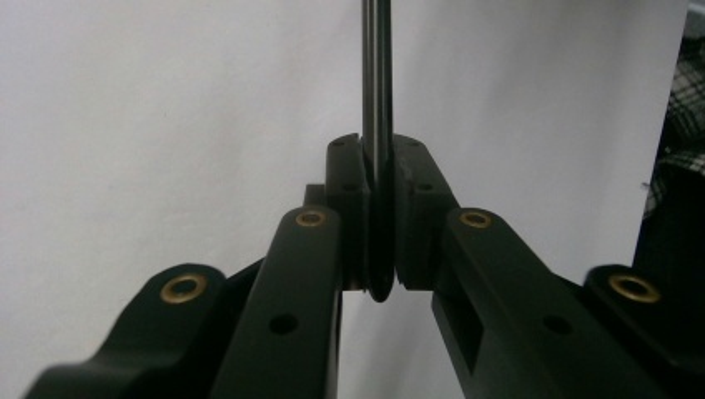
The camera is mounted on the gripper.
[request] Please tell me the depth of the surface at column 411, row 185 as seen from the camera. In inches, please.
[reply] 3.5 inches
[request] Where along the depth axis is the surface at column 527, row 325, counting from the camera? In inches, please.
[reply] 2.1 inches
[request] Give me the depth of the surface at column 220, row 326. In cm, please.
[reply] 6.2 centimetres
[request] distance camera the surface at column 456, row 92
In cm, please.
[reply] 18.0 centimetres
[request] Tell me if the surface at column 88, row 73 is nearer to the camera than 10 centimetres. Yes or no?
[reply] No
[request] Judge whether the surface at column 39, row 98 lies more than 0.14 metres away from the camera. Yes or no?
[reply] Yes
